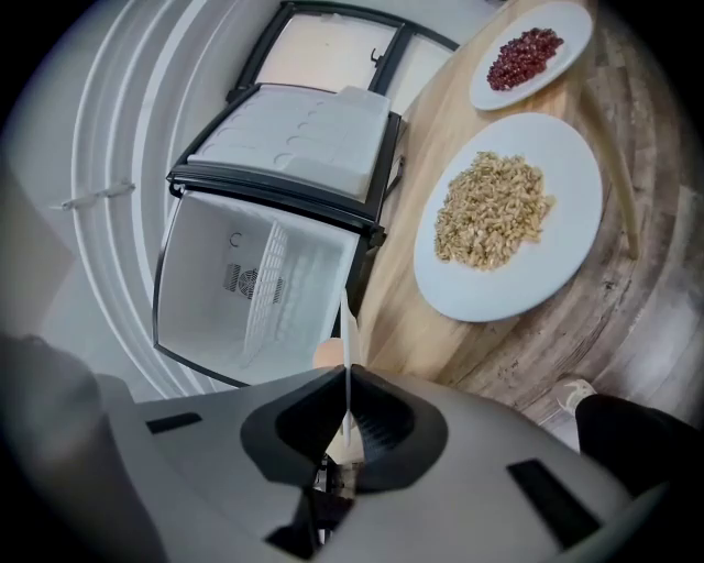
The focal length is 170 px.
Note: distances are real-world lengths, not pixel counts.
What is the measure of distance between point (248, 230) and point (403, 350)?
53.3 cm

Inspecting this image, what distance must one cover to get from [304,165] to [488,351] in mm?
312

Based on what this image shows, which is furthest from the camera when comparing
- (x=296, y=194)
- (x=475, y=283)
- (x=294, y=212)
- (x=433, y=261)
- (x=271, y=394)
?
(x=294, y=212)

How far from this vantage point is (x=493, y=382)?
0.067 meters

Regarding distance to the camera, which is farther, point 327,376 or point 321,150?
point 321,150

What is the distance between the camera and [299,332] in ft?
1.682

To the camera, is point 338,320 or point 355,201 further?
point 338,320

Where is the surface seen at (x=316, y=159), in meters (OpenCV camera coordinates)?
(-0.053, -0.187, 0.211)

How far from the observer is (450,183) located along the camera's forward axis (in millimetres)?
121

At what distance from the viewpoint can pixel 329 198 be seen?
25.8cm

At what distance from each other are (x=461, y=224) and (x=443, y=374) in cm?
10.4

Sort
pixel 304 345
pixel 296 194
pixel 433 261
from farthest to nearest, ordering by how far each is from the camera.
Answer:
1. pixel 304 345
2. pixel 296 194
3. pixel 433 261

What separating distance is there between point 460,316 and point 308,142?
39.3cm

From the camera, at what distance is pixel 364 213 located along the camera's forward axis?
27.2 cm

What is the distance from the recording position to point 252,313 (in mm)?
330

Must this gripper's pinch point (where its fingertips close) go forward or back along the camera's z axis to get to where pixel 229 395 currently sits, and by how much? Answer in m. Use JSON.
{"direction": "back", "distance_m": 0.051}

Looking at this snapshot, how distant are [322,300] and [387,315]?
12.96 inches

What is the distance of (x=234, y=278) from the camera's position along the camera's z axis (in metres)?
0.470

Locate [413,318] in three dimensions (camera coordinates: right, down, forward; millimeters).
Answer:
(61, 33, 157)

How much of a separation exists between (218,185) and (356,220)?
271 mm

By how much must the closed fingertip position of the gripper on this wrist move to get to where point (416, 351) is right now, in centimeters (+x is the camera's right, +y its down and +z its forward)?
(6.4, 0.5, 2.9)

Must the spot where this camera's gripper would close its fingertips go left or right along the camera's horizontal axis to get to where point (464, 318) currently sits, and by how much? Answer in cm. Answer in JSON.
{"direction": "right", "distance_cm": 7.1}

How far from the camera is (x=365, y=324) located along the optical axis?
28.4 cm

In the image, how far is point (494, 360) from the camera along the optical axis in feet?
0.234

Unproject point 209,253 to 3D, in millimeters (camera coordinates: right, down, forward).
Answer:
(-420, -94, 398)

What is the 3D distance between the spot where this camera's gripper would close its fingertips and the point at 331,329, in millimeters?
222
